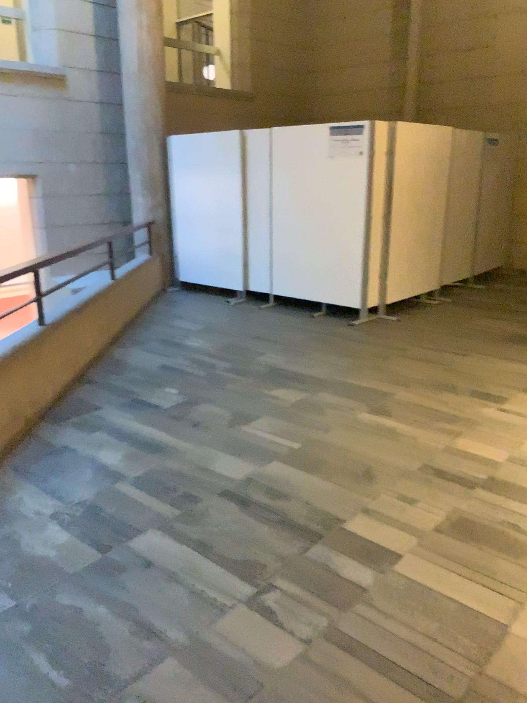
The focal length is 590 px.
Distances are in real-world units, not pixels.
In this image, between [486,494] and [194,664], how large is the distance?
1.61 m

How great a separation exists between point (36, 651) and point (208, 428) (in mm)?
1755

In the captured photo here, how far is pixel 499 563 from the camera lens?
229cm

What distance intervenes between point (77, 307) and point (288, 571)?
9.76 ft

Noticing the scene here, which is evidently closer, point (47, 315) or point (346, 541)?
point (346, 541)

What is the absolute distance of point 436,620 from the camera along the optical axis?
1.99m

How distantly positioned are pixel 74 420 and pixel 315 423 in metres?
1.49

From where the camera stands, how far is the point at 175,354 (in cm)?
488

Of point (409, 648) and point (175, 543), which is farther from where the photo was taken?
point (175, 543)

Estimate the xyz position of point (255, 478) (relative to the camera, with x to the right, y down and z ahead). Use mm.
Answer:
(-35, 665, 2916)

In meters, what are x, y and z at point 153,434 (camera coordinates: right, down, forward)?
(-0.64, 0.53, 3.44)

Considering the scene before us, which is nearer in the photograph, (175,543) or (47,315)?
(175,543)

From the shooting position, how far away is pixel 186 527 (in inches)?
98.8

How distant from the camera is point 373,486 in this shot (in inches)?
111

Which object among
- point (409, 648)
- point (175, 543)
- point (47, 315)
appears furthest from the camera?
point (47, 315)

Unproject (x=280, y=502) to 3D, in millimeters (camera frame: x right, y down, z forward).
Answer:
(81, 728, 2695)

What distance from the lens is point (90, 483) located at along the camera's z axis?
288 centimetres

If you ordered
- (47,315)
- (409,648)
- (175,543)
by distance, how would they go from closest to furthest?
(409,648) → (175,543) → (47,315)

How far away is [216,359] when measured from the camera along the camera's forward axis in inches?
187

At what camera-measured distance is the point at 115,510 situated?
104 inches

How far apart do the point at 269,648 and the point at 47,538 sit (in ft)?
3.62

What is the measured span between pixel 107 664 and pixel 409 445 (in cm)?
199

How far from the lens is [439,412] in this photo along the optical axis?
12.1 ft
